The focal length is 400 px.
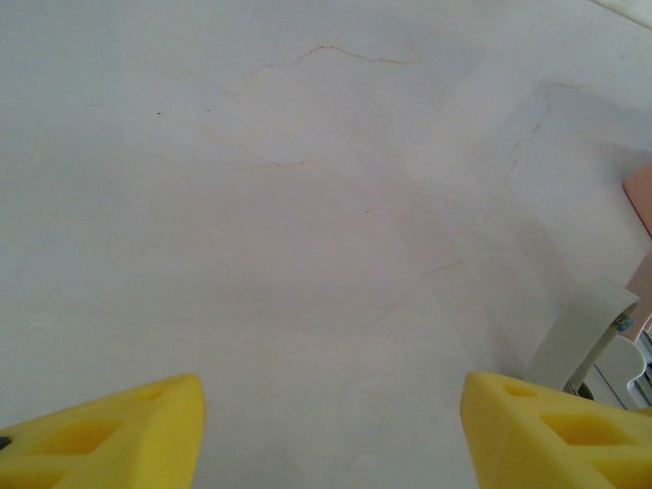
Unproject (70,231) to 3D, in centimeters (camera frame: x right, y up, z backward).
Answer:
(-9.7, 0.5, -15.1)

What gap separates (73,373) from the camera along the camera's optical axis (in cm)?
13.0

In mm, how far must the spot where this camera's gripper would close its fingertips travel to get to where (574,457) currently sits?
50

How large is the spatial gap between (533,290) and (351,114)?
14.9 cm

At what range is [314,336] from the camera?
16.7cm

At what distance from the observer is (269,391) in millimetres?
150

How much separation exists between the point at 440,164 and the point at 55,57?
0.700 ft

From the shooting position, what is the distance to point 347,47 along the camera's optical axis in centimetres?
27.7

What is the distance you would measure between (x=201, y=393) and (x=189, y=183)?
0.365ft

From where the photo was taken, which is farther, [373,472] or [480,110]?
[480,110]

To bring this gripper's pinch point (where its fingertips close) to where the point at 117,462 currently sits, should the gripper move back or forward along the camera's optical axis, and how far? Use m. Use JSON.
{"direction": "back", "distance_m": 0.034}

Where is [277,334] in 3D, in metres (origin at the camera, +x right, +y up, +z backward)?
(-0.020, -0.037, -0.162)

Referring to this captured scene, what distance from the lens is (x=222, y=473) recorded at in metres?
0.132

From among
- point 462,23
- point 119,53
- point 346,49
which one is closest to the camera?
point 119,53

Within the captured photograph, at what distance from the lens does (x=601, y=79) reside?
0.426 m

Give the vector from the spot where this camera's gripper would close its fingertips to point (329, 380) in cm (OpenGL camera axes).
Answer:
(0.0, -2.0, -6.7)

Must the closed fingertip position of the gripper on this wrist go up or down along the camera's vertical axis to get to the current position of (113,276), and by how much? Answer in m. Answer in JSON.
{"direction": "up", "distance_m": 0.023}

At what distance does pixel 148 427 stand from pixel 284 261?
0.374 feet

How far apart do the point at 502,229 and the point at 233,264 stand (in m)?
0.167

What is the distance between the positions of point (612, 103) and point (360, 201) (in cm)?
35.8

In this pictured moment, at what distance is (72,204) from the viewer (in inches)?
6.14

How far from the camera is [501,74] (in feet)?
1.129

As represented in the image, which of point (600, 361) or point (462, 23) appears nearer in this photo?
point (600, 361)

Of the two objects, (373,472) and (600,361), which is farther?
(600,361)

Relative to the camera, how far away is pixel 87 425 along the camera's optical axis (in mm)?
71

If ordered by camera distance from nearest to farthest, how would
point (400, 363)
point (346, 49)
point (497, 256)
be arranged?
point (400, 363) → point (497, 256) → point (346, 49)

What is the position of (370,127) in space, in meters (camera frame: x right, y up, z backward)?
(0.027, 0.071, -0.245)
